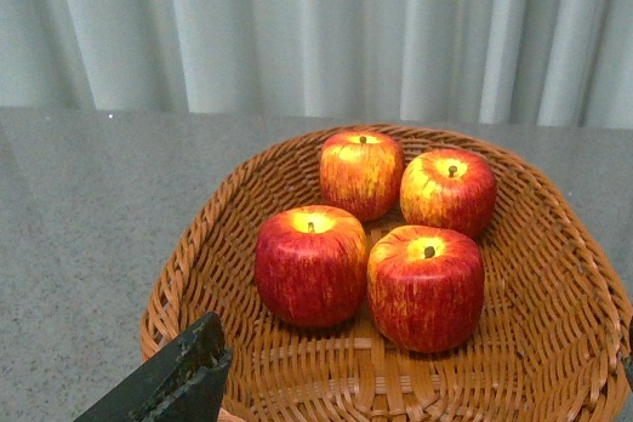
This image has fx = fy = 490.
The sideways and vertical offset from the gripper's axis to the brown wicker basket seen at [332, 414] is 30 mm to the left and 139 mm down.
The approach-axis offset between the TCP and the brown wicker basket is 83 mm.
